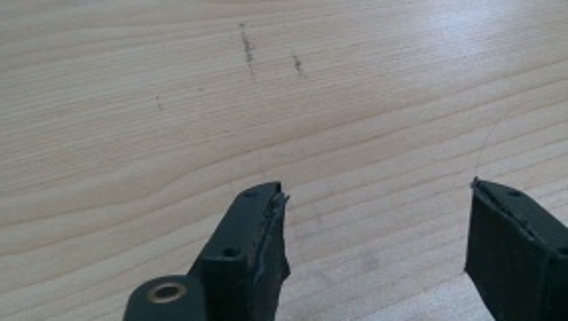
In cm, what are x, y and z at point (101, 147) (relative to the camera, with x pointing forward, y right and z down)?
(18.8, -7.4, -0.5)

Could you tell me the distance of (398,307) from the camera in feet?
0.431

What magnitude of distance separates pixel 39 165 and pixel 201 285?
0.473ft

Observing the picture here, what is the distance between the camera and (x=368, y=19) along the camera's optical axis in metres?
0.217

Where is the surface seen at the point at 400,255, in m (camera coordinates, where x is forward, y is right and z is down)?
(0.142, 0.039, 0.032)

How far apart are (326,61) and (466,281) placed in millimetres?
116

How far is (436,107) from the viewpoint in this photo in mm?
178

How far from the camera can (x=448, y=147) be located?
166 mm

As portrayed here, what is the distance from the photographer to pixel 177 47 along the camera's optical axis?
0.724 feet

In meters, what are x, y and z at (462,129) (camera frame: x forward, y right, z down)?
(0.170, 0.072, -0.013)

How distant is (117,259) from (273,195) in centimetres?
8.4

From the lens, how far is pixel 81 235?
0.163 metres

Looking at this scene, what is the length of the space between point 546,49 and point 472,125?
6.2 centimetres

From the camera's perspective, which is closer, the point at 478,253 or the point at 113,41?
the point at 478,253

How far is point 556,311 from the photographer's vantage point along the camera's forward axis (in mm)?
67

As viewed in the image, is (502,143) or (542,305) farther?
(502,143)

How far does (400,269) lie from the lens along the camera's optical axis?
139 mm

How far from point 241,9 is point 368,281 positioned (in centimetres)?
15.9

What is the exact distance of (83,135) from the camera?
0.633 ft

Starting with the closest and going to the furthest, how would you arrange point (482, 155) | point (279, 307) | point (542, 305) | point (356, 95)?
point (542, 305)
point (279, 307)
point (482, 155)
point (356, 95)

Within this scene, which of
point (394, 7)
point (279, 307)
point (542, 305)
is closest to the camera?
point (542, 305)

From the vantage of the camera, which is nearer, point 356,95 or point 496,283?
point 496,283

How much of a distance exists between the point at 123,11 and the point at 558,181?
22.3 centimetres
